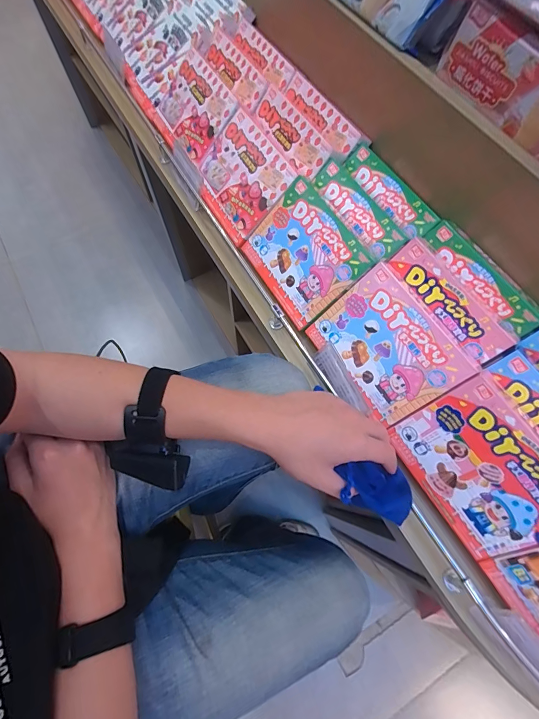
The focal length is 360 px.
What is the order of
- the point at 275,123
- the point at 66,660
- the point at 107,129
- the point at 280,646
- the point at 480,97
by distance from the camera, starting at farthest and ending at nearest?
the point at 107,129 > the point at 275,123 > the point at 280,646 > the point at 480,97 > the point at 66,660

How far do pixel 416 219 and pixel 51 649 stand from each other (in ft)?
1.82

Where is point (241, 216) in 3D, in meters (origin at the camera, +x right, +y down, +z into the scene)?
(-0.040, -0.205, 0.495)

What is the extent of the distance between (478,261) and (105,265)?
129.7cm

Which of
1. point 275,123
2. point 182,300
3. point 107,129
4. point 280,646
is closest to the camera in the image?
point 280,646

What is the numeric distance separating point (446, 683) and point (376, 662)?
165 millimetres

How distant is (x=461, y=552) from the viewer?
411mm

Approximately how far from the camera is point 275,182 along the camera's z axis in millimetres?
460

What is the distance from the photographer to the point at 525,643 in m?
0.36

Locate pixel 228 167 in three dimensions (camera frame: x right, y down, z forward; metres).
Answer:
(-0.060, -0.284, 0.505)

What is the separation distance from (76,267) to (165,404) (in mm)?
1285

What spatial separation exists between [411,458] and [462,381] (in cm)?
10.6

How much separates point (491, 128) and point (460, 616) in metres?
0.51

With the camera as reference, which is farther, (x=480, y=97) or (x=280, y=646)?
(x=280, y=646)

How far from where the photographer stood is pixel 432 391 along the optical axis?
0.39 meters

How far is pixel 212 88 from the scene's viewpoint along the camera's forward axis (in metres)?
0.51

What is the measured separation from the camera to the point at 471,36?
0.32 m

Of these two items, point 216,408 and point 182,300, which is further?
point 182,300

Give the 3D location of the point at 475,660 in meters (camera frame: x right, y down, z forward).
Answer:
(0.485, 0.707, 0.913)

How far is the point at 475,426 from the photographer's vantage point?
1.201 ft

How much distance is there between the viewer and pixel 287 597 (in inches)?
17.45

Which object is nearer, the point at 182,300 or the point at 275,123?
the point at 275,123

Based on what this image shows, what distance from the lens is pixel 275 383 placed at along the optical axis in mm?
383
